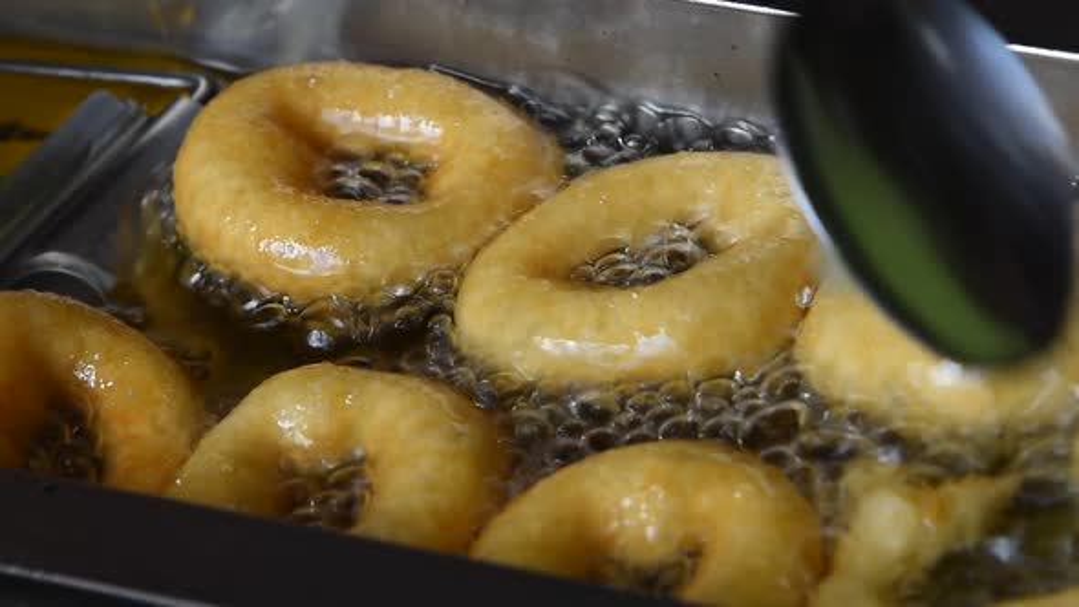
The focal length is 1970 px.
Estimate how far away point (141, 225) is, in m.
0.478
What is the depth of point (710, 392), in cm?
41.1
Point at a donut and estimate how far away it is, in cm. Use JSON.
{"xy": [353, 180], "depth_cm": 47.4}
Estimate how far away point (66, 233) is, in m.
0.474
